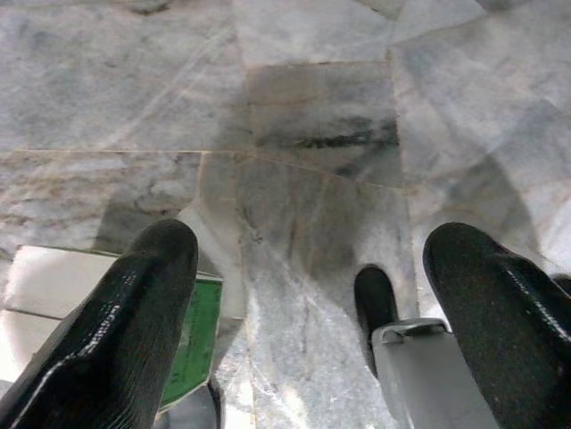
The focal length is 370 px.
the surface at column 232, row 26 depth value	28.2 inches
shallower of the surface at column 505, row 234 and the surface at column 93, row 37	the surface at column 505, row 234
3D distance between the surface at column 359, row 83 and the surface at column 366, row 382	21.1 inches
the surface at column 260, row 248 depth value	26.4 inches
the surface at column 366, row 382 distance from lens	24.9 inches
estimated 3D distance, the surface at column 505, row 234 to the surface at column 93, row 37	35.4 inches
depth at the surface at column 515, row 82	25.4 inches
